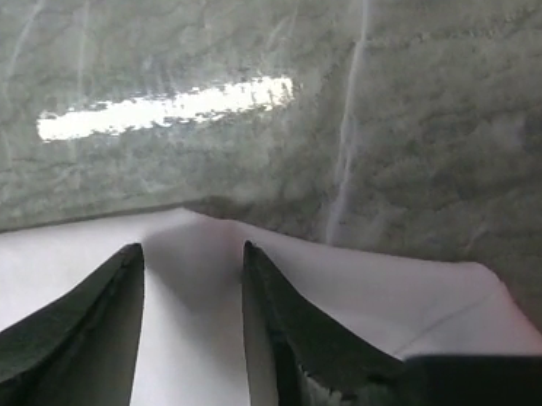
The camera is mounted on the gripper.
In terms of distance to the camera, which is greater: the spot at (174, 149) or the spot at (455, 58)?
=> The spot at (174, 149)
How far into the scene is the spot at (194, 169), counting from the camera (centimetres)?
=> About 15.6 cm
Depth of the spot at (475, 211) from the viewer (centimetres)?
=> About 14.1 cm
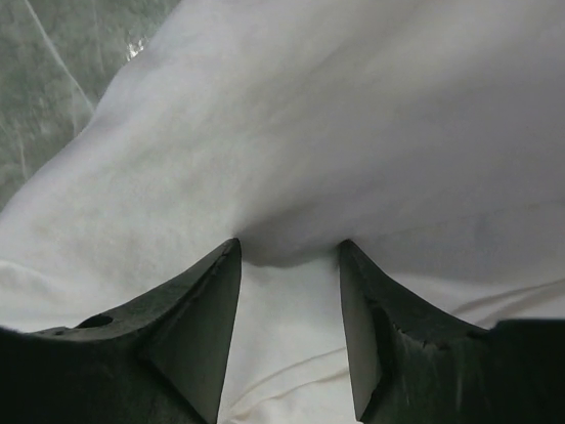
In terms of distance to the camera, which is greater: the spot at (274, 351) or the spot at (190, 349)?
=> The spot at (274, 351)
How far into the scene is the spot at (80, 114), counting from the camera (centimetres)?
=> About 15.6 cm
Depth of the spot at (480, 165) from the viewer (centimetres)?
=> About 12.1 cm
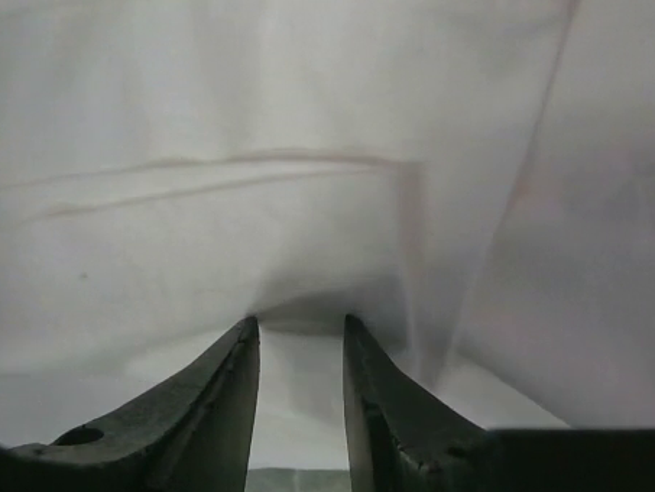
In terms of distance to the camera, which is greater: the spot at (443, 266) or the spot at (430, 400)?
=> The spot at (443, 266)
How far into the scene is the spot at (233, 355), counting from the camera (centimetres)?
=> About 11.4 cm
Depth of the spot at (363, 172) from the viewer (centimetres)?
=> About 13.2 cm
